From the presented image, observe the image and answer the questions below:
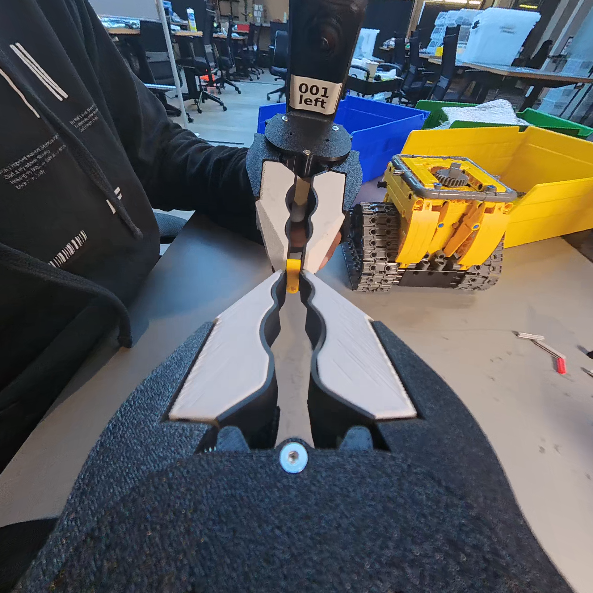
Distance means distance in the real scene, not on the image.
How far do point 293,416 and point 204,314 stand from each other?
131mm

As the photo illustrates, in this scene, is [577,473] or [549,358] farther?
[549,358]

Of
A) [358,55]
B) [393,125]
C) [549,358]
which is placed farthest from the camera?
[358,55]

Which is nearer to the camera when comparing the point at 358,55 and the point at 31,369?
the point at 31,369

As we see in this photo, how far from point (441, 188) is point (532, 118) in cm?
67.9

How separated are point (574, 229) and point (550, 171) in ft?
0.43

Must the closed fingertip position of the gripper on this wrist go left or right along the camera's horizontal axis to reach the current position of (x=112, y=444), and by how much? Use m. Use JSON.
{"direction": "left", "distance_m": 0.042}

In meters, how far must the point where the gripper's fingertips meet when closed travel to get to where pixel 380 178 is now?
0.47

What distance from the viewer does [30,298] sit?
168 mm

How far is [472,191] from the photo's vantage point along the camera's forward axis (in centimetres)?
20.8

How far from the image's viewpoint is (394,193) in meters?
0.26

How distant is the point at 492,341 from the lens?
24.5cm

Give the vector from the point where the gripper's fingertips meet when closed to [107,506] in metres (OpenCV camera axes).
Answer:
(-0.036, 0.055, -0.105)

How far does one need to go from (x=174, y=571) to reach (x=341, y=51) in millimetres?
242

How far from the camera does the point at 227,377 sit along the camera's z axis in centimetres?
7.3

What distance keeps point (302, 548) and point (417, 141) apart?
0.51m

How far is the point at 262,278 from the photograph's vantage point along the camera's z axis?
0.29 metres

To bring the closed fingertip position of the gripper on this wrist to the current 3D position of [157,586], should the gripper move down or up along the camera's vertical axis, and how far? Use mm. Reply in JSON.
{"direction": "down", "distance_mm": 57}

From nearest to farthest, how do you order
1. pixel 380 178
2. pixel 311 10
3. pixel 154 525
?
pixel 154 525
pixel 311 10
pixel 380 178

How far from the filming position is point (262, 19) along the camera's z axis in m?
4.93

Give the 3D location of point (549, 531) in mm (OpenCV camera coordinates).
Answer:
(152, 141, 149)

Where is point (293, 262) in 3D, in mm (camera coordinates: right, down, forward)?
(-2, -20, 148)

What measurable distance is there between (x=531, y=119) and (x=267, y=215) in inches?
32.16

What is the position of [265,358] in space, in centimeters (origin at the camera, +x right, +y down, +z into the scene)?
(-1.0, 2.0, 7.9)

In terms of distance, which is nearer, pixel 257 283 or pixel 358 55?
pixel 257 283

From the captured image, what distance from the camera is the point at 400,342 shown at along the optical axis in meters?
0.09

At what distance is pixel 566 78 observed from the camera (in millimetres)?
2207
